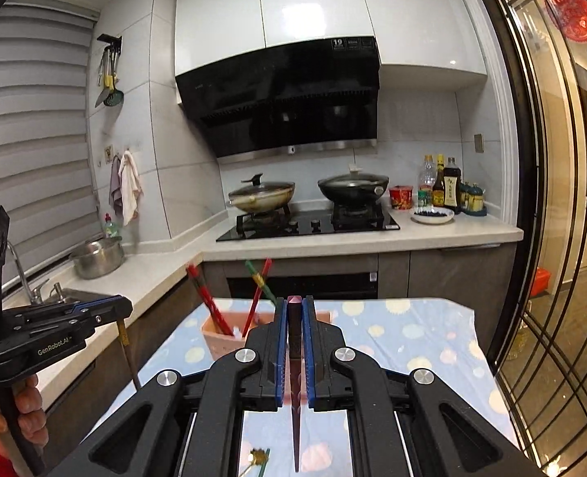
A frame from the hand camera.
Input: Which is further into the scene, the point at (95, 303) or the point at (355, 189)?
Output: The point at (355, 189).
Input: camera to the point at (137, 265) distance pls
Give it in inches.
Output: 35.1 inches.
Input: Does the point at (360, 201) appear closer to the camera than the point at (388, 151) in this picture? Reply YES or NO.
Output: YES.
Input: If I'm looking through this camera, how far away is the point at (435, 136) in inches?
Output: 46.8 inches.
